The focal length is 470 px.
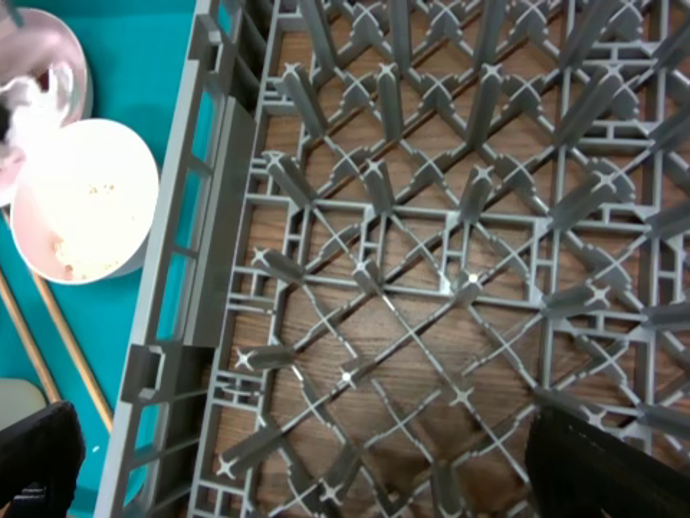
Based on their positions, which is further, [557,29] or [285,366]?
[557,29]

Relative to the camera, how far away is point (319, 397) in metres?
0.304

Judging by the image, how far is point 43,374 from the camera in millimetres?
335

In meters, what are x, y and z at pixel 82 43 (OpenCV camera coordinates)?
(-0.235, -0.193, 0.395)

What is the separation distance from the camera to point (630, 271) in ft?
0.954

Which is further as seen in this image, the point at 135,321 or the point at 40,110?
the point at 40,110

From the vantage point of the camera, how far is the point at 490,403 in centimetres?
28.9

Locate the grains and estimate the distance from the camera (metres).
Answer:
[69, 248], 0.336 metres

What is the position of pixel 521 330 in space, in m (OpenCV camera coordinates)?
(0.104, 0.043, 0.289)

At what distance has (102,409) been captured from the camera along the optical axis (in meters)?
0.325

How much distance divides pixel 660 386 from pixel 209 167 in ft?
0.950

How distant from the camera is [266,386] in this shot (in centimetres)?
30.5

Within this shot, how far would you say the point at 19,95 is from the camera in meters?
0.354

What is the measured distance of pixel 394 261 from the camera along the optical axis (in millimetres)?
313

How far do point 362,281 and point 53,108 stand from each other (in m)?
0.297

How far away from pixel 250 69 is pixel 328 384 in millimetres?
230

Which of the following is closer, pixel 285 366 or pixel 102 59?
pixel 285 366

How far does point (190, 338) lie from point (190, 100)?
0.454ft
